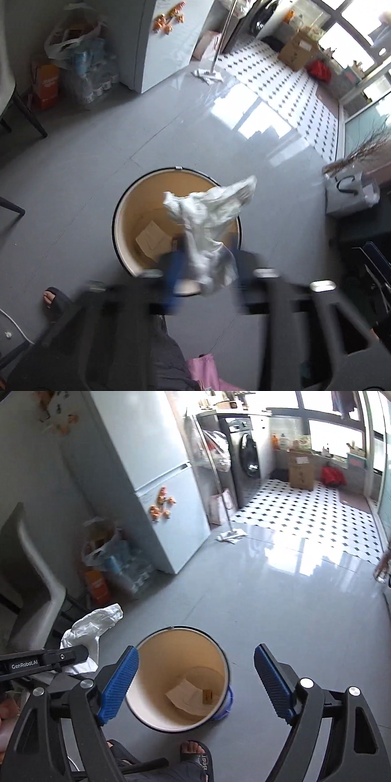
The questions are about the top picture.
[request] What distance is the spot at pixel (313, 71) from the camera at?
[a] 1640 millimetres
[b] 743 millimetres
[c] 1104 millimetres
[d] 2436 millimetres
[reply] a
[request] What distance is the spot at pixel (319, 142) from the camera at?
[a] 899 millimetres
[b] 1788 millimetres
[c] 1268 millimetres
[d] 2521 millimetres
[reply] c
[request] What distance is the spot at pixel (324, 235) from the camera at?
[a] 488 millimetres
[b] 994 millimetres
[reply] b
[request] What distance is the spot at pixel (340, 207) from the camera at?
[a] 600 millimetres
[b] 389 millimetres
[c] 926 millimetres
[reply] c
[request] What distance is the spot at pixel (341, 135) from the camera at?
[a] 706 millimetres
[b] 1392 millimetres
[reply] b
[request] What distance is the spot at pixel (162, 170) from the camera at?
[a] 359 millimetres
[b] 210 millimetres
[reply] a
